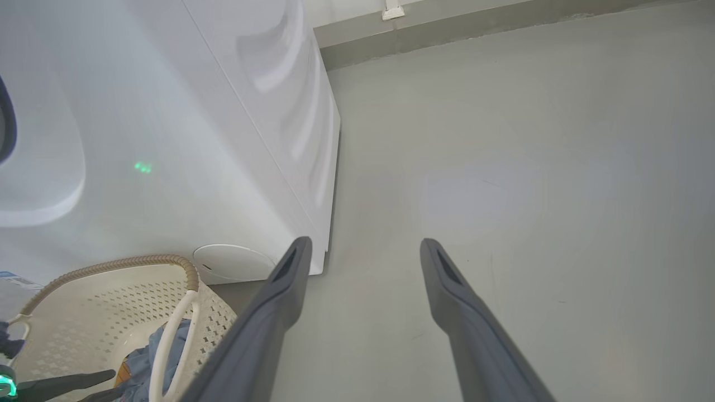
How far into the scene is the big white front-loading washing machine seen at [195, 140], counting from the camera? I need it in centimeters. Depth: 19.9 cm.
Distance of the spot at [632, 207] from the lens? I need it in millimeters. That's 325 mm.
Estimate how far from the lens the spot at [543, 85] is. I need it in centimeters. 51.2 cm.
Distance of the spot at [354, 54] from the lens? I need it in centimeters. About 72.8 cm from the camera.
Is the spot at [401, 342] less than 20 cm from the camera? No
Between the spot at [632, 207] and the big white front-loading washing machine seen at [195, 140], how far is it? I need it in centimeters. About 47.3 cm apart.
